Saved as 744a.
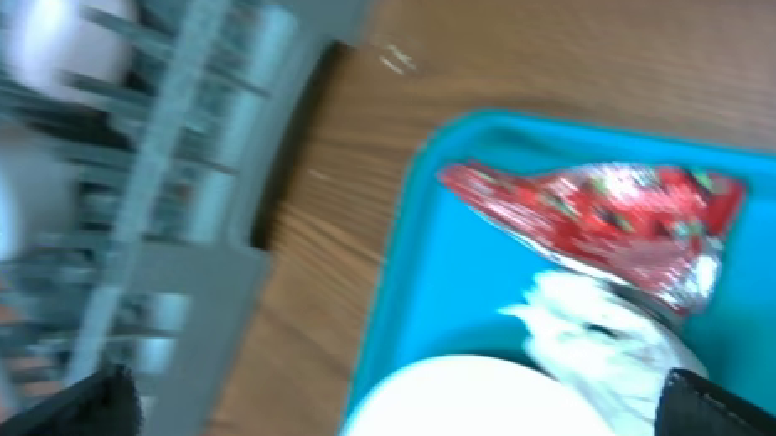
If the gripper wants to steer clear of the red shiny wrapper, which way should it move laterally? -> left
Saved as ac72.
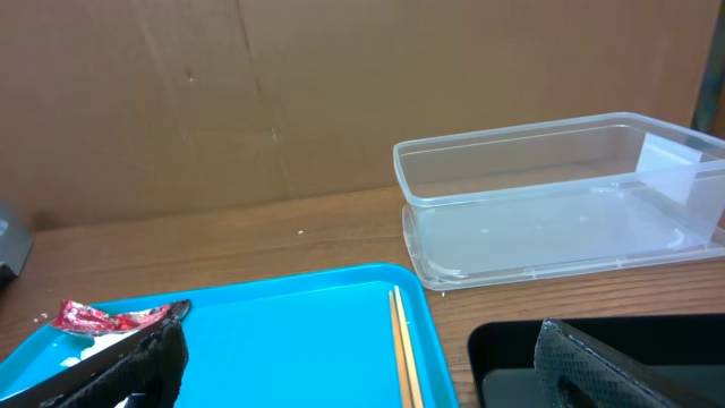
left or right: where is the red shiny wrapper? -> left
